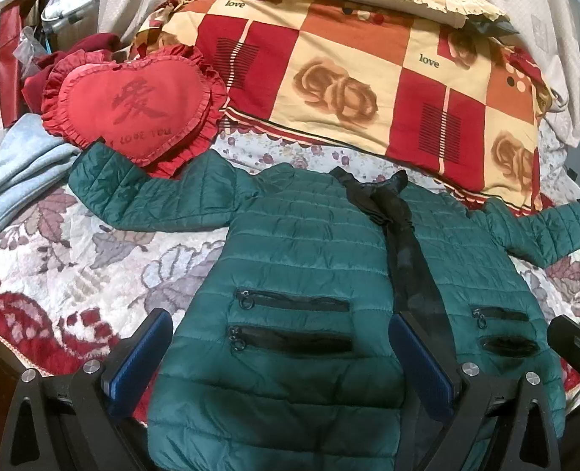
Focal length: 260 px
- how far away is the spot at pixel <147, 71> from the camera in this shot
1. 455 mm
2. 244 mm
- 1. 455 mm
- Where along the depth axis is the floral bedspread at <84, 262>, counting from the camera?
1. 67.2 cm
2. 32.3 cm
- 2. 32.3 cm
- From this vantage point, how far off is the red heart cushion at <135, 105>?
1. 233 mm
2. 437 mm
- 2. 437 mm
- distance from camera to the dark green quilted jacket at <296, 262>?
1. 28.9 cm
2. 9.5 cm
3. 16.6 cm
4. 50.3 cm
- 1. 28.9 cm
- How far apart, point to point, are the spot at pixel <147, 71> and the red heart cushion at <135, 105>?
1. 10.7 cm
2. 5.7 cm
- 1. 10.7 cm
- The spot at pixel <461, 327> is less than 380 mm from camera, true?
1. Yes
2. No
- 1. Yes
